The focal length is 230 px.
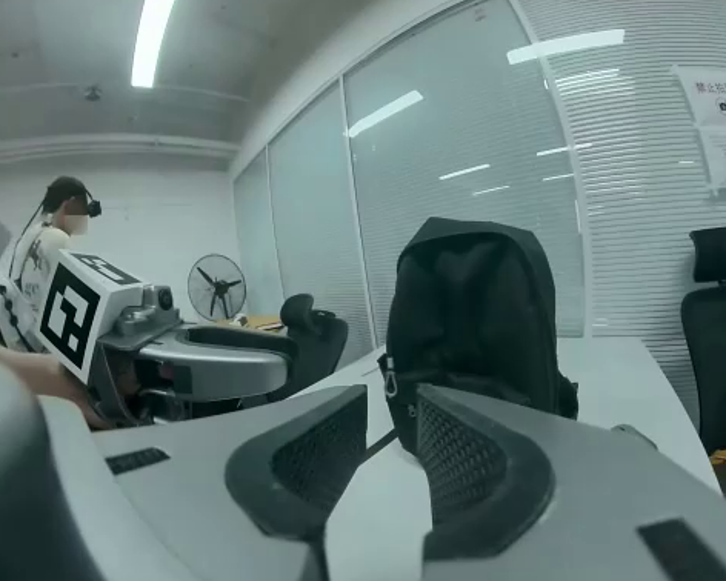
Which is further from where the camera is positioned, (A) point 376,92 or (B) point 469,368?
(A) point 376,92

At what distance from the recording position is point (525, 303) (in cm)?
21.8

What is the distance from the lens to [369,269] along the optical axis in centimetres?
127.9

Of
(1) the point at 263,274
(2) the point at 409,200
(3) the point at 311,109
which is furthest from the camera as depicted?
(1) the point at 263,274

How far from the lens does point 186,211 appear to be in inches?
89.55

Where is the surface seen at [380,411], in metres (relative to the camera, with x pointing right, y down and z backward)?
(0.040, 0.306, -0.556)

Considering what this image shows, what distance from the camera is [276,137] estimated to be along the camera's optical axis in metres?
1.710

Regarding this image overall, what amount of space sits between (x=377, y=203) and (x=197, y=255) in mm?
2294

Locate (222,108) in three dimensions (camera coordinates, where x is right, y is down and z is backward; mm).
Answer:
(-1713, -2067, -2070)

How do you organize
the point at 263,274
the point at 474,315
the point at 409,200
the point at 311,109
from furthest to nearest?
the point at 263,274, the point at 311,109, the point at 409,200, the point at 474,315

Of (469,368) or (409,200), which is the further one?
(409,200)

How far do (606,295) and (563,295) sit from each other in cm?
16.0

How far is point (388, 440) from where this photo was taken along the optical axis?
1.469 feet

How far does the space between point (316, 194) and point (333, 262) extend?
47.1 cm

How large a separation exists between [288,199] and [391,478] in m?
1.808

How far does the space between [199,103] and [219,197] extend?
1.138 metres

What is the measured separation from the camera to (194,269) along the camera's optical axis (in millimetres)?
2277

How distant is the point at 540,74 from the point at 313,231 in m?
1.503

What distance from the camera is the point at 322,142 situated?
1.342 m

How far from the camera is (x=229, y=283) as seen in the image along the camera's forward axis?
238.8cm

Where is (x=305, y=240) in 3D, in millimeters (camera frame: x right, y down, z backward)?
(-418, -354, -1634)

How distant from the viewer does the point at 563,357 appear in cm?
57.5
